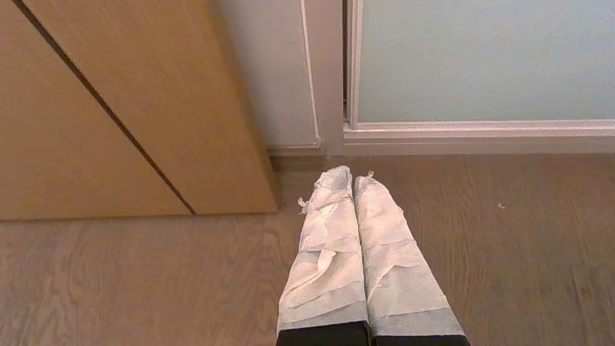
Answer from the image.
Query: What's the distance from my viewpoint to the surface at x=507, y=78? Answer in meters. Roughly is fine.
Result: approx. 0.67 m
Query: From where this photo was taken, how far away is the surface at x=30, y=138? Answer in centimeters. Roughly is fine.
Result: approx. 56 cm
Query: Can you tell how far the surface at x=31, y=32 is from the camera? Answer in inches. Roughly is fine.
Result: approx. 16 in
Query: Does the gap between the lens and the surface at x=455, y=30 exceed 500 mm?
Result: yep
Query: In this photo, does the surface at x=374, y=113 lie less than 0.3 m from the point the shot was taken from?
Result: nope
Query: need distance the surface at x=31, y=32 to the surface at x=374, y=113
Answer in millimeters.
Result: approx. 531 mm
